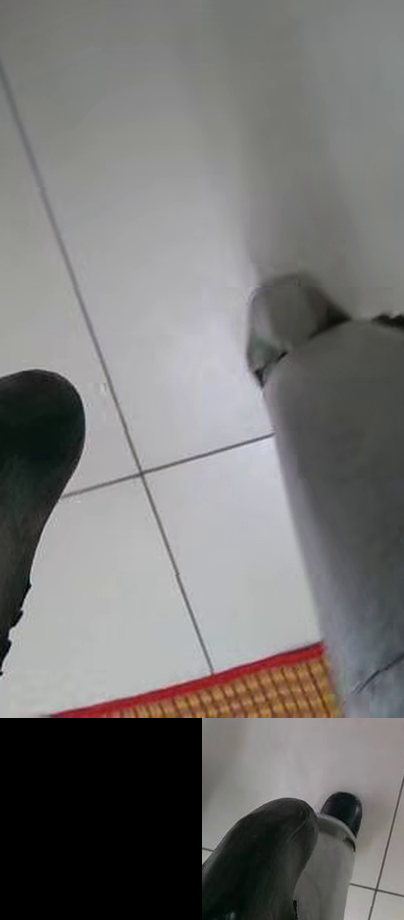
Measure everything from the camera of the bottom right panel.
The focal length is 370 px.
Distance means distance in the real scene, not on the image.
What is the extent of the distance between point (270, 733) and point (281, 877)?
551 millimetres

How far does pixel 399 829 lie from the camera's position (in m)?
0.61

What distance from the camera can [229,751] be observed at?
24.42 inches

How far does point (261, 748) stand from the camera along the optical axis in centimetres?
61.2

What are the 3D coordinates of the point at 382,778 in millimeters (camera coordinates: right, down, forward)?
(131, -66, 594)

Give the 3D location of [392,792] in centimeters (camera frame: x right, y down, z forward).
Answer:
(14.7, -4.4, 59.4)

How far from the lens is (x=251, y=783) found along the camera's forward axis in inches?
24.54

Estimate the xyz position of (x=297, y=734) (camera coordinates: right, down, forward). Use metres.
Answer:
(-0.010, -0.138, 0.601)

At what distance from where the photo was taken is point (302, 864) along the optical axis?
0.10 m

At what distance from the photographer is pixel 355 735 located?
23.14 inches

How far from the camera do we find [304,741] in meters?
0.60

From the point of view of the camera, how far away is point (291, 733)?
0.60 m

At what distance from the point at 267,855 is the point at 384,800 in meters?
0.54

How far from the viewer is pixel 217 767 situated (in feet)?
2.06
